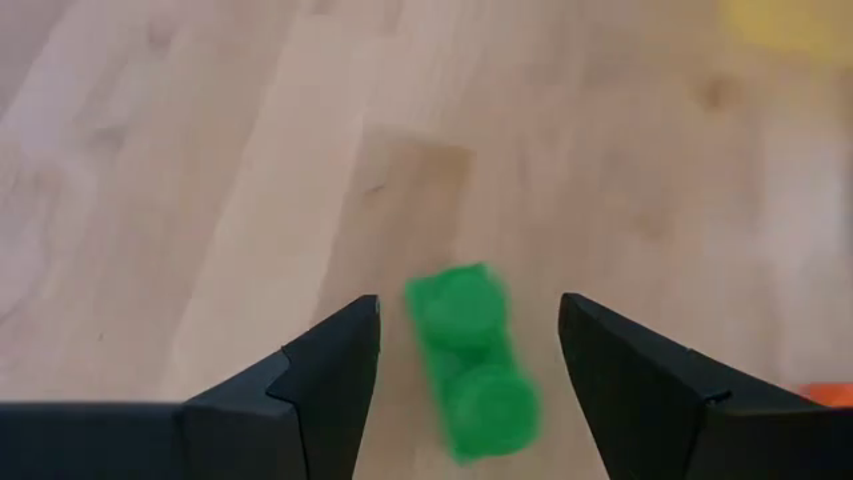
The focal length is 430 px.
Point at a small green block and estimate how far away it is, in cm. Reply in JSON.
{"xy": [469, 360], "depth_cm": 13.6}
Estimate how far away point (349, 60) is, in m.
0.195
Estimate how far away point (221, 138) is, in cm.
17.7
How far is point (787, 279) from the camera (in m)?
0.191
